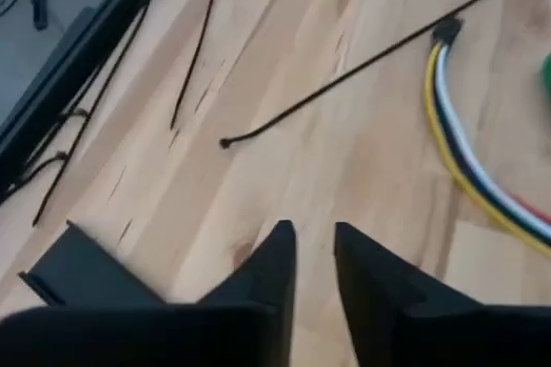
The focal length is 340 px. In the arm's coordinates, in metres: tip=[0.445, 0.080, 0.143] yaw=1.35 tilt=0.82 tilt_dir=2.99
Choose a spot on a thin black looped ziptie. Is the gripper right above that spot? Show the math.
Thin black looped ziptie: pixel (227, 141)
Going straight down, the gripper lands at: (317, 301)
Gap right in the picture ≈ -0.071 m
Gap up in the picture ≈ 0.129 m
Picture right, in the arm's axes = (cos(yaw), sin(yaw)) = (cos(1.35), sin(1.35)) = (0.219, 0.976)
Picture up, in the arm's axes = (-sin(yaw), cos(yaw)) = (-0.976, 0.219)
Move = gap right × picture right + gap up × picture up = -0.071 × (0.219, 0.976) + 0.129 × (-0.976, 0.219) = (-0.141, -0.041) m
New position = tip + move = (0.445, 0.080) + (-0.141, -0.041) = (0.304, 0.039) m
Length of the move = √((-0.141)² + (-0.041)²) = 0.147 m
Lined up (within 0.02 m)? 0.147 ≥ 0.02, so no
